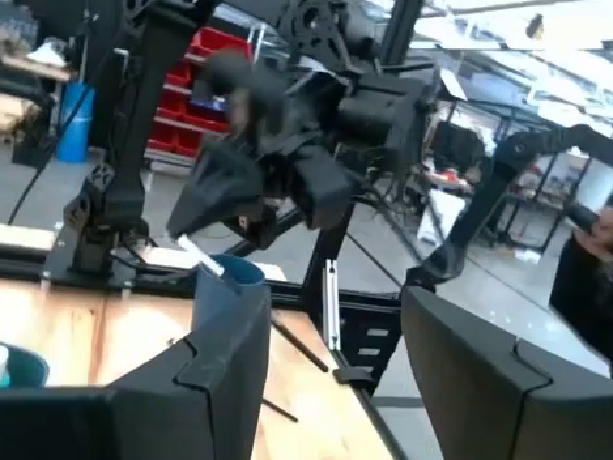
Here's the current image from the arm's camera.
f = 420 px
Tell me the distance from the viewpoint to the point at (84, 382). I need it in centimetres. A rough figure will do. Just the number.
45

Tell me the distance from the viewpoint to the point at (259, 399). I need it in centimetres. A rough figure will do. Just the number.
9

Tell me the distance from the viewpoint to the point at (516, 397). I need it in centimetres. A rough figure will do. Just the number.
6

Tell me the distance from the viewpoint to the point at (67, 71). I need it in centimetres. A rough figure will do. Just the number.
343

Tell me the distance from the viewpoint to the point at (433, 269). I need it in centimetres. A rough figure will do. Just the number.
80

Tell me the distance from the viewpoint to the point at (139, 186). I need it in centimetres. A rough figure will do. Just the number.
59

